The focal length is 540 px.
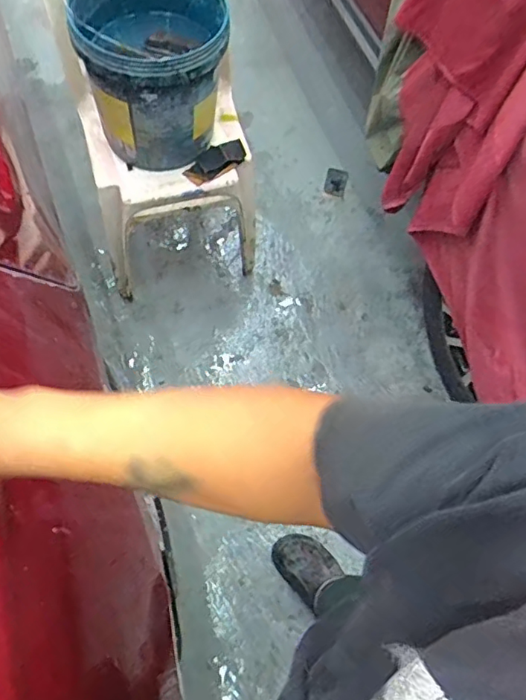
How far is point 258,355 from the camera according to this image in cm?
156.2

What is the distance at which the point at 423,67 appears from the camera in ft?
3.670

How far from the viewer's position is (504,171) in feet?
3.500

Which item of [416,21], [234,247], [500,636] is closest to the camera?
[500,636]

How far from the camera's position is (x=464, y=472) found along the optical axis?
0.853 ft

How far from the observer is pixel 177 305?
1.629m

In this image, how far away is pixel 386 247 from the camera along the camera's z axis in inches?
67.84

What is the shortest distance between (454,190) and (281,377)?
0.676 metres

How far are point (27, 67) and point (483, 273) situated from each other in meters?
1.918

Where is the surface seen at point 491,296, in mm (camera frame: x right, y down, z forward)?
(492, -116, 1186)

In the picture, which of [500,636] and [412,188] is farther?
[412,188]

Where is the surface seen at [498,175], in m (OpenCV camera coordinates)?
(0.456, -0.342, 1.062)

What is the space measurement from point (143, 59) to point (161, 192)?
31.6 cm

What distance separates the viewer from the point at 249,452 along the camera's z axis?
0.361 m

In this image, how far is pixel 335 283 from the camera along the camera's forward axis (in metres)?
1.693

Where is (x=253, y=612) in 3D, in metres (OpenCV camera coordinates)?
(-0.024, 0.620, 1.302)

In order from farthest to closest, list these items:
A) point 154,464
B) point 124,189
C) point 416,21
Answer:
point 124,189 → point 416,21 → point 154,464

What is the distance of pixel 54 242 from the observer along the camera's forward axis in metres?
0.949

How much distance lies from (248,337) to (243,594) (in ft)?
2.217

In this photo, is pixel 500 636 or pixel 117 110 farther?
pixel 117 110

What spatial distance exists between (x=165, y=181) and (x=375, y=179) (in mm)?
787

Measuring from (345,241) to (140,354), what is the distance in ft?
2.431

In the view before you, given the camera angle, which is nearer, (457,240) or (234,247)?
(457,240)
